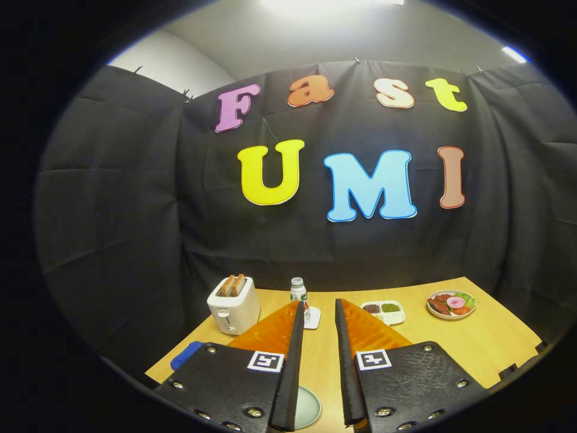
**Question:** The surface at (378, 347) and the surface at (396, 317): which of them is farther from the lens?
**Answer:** The surface at (396, 317)

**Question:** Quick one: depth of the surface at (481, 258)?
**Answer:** 63 centimetres

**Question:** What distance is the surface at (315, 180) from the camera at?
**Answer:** 83 centimetres

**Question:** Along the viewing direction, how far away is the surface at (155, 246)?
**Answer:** 89 centimetres

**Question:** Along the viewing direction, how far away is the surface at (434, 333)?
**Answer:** 39 centimetres

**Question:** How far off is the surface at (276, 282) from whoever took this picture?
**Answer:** 92 centimetres

